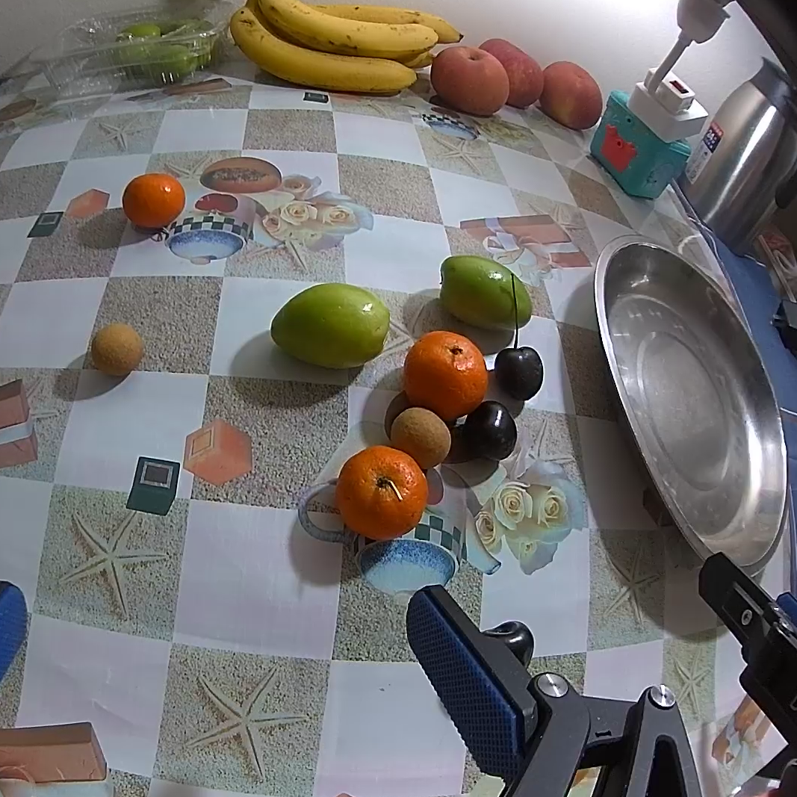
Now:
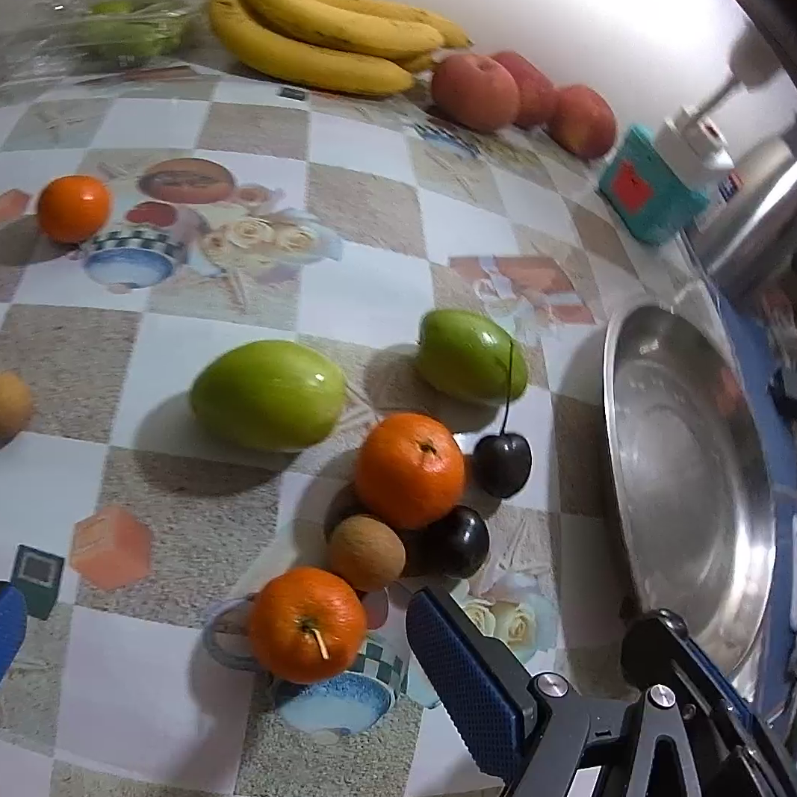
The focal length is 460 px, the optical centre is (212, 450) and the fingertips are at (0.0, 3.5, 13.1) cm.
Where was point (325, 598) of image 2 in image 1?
[394, 462]
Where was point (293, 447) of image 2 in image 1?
[354, 361]
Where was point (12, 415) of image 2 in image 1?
[130, 353]
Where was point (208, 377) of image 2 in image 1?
[283, 313]
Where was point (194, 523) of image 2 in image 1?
[283, 428]
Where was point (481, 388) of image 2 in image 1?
[494, 314]
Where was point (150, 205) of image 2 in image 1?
[214, 196]
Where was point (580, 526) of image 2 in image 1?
[595, 427]
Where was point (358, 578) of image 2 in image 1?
[416, 452]
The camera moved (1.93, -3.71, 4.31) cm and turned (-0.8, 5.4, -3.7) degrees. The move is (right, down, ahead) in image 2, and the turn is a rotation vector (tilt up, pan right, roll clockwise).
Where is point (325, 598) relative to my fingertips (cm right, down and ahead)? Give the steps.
In image 1: (394, 462)
Lens distortion: small
Without the rotation = (394, 462) rotated by (0.8, -5.4, 3.7) degrees = (345, 465)
Shift in y = 465 - 598 = -133 px
Pixels from centre = 465 - 450 = 15 px
Depth = (focal length * move down - pixels from centre * move ahead) / shift = (460 * (-3.71) - 15 * 4.31) / (-133) = (-1706.6 - 64.65) / (-133) = -1771.25 / (-133) = 13.3 cm
Right of the camera ~ 3.5 cm
Down from the camera ~ 4.6 cm
From the fingertips = (right, down, depth) - fingertips = (3.5, 4.6, 13.3) - (0.0, 3.5, 13.1) = (3.5, 1.1, 0.2) cm
Would the fingertips close on that exact spot? maybe
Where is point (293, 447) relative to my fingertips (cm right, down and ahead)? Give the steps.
In image 1: (354, 361)
Lens distortion: small
Without the rotation = (354, 361) rotated by (0.8, -5.4, 3.7) degrees = (314, 364)
Shift in y = 364 - 447 = -83 px
Pixels from centre = 364 - 450 = -86 px
Depth = (focal length * move down - pixels from centre * move ahead) / shift = (460 * (-3.71) - (-86) * 4.31) / (-83) = (-1706.6 - (-370.66)) / (-83) = -1335.94 / (-83) = 16.1 cm
Right of the camera = (x - centre x) * depth / focal length = (293 - 212) * 16.1 / 460 = 2.8 cm
Down from the camera = (y - centre y) * depth / focal length = (447 - 450) * 16.1 / 460 = -0.1 cm
From the fingertips = (right, down, depth) - fingertips = (2.8, -0.1, 16.1) - (0.0, 3.5, 13.1) = (2.8, -3.6, 3.0) cm
Would the fingertips close on that exact spot? no
